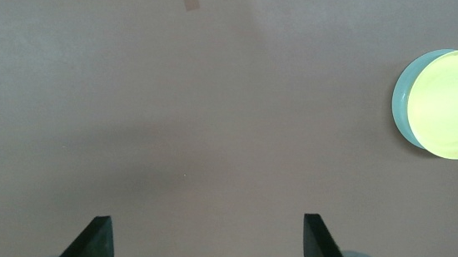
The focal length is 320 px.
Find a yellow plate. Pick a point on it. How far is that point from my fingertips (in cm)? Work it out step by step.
Where the fingertips would meet: at (209, 221), depth ~ 16.4 cm
Yellow plate: at (450, 106), depth ~ 54.0 cm
Ahead = object depth - fingertip depth = 54.0 - 16.4 = 37.6 cm
Right of the fingertips ~ 38.2 cm
Down from the fingertips ~ -5.1 cm
Total distance = sqrt(ahead**2 + right**2 + down**2) = sqrt(37.6**2 + 38.2**2 + (-5.1)**2) = 53.8 cm
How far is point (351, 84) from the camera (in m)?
0.561
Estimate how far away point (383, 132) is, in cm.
57.3
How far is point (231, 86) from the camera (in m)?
0.560
